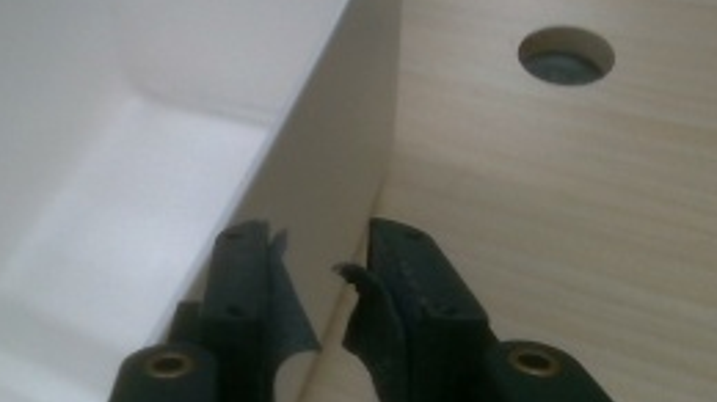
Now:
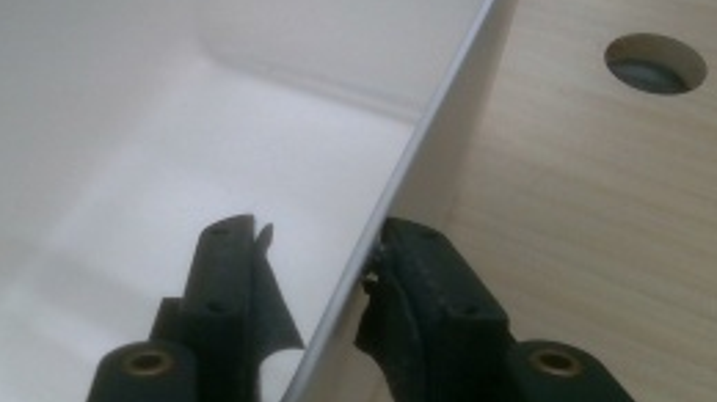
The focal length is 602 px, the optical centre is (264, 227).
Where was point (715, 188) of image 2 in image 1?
[623, 173]
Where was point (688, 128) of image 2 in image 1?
[597, 116]
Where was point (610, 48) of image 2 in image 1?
[524, 43]
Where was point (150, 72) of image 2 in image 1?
[82, 116]
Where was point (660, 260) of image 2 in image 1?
[571, 249]
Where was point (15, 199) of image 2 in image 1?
out of view
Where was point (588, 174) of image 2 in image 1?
[503, 172]
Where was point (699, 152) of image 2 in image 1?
[607, 139]
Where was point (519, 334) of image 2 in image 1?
hidden
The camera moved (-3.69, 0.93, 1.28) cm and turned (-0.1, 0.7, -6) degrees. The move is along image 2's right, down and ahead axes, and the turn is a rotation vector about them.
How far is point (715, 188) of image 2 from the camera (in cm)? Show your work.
In image 1: (623, 173)
Lens distortion: small
Corrected for the turn = (623, 173) rotated by (0.1, -0.7, 6) degrees = (617, 210)
Shift in x = 617 - 715 = -98 px
Pixels from centre = 617 - 264 = 353 px
Depth = (focal length · move right - pixels from centre · move ahead) / shift = (602 · (-3.69) - 353 · 1.28) / (-98) = (-2221.38 - 451.84) / (-98) = -2673.22 / (-98) = 27.3 cm
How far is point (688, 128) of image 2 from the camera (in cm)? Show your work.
In image 1: (597, 116)
Lens distortion: small
Corrected for the turn = (597, 116) rotated by (0.1, -0.7, 6) degrees = (597, 150)
Shift in x = 597 - 688 = -91 px
Pixels from centre = 597 - 264 = 333 px
Depth = (focal length · move right - pixels from centre · move ahead) / shift = (602 · (-3.69) - 333 · 1.28) / (-91) = (-2221.38 - 426.24) / (-91) = -2647.62 / (-91) = 29.1 cm
